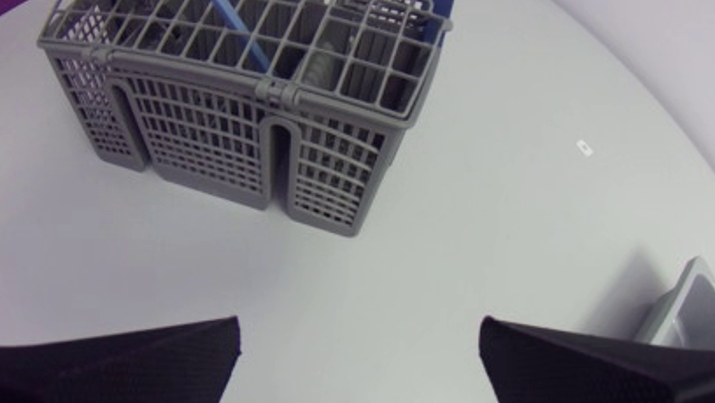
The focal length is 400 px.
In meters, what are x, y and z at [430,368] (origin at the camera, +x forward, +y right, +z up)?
(0.229, 0.045, -0.104)

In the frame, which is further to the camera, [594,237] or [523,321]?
[594,237]

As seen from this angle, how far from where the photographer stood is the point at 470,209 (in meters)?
0.30

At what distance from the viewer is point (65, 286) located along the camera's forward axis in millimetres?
211

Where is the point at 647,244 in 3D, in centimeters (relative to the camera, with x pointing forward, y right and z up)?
(31.7, 28.6, -3.8)

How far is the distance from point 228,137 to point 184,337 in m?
0.15

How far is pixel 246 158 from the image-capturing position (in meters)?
0.22

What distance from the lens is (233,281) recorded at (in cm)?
23.7

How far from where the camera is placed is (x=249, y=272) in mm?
242

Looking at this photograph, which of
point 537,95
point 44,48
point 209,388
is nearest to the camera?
point 209,388

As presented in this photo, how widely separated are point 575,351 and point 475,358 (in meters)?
0.20

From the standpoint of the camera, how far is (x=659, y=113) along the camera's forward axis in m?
0.45

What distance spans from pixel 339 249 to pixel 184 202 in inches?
4.40

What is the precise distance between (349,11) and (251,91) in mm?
74

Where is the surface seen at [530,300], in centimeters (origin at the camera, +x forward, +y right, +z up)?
(26.5, 12.6, -7.1)

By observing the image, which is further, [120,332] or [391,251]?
[391,251]

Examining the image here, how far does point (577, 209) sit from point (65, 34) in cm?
40.9

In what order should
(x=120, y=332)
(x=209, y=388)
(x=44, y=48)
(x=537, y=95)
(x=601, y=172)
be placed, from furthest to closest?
(x=537, y=95)
(x=601, y=172)
(x=120, y=332)
(x=44, y=48)
(x=209, y=388)

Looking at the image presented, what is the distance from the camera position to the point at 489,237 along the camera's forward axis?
286mm

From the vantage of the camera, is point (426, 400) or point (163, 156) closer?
point (426, 400)

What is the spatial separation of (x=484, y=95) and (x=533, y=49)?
0.15m

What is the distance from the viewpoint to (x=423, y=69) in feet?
0.60

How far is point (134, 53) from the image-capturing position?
0.543ft
